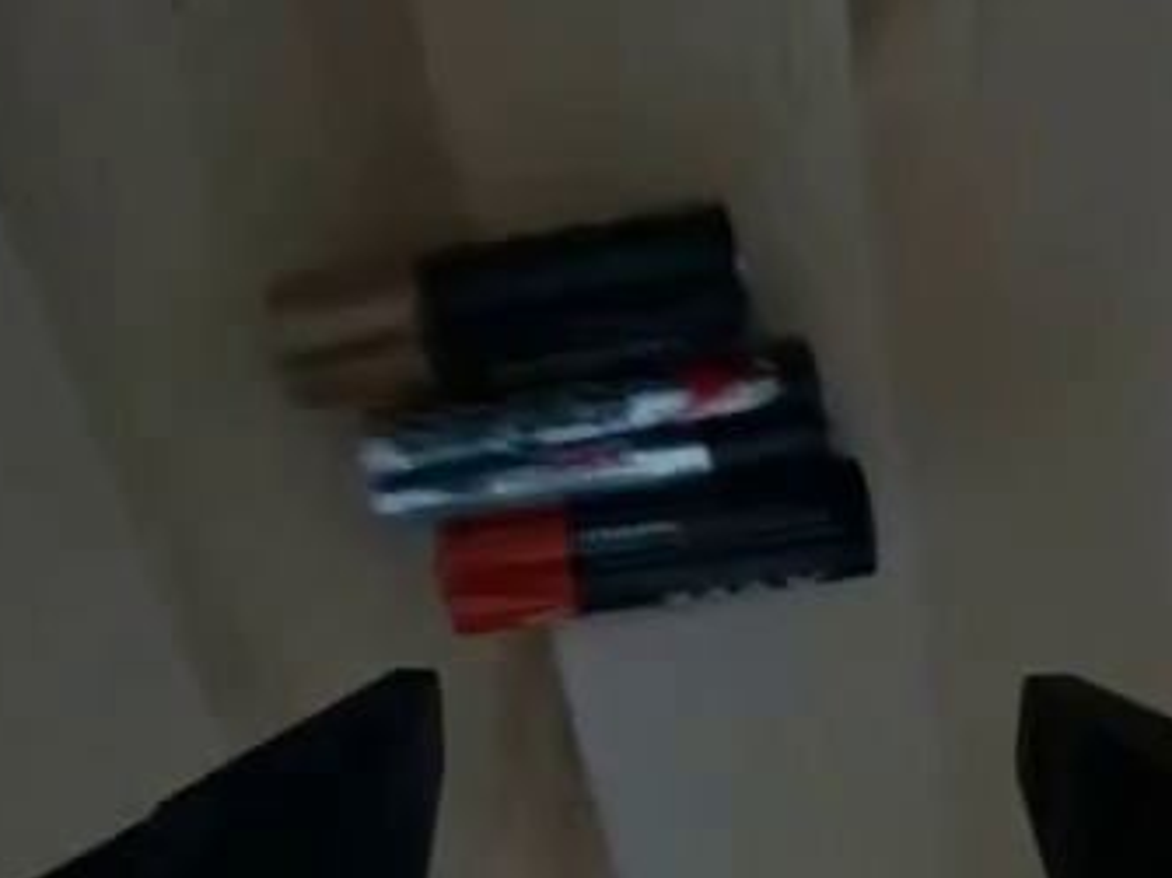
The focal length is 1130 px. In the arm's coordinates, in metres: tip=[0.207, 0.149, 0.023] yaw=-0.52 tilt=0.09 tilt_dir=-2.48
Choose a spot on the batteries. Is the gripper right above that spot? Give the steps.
Batteries: at (603, 463)
Going straight down, the gripper lands at: (726, 575)
Gap right in the picture ≈ -0.014 m
Gap up in the picture ≈ 0.020 m
Picture right, in the arm's axes = (cos(yaw), sin(yaw)) = (cos(-0.52), sin(-0.52)) = (0.868, -0.497)
Picture up, in the arm's axes = (-sin(yaw), cos(yaw)) = (0.497, 0.868)
Move = gap right × picture right + gap up × picture up = -0.014 × (0.868, -0.497) + 0.020 × (0.497, 0.868) = (-0.002, 0.024) m
Target = tip + move = (0.207, 0.149) + (-0.002, 0.024) = (0.205, 0.173) m
Length of the move = √((-0.002)² + 0.024²) = 0.024 m
Lined up (within 0.02 m)? 0.024 ≥ 0.02, so no
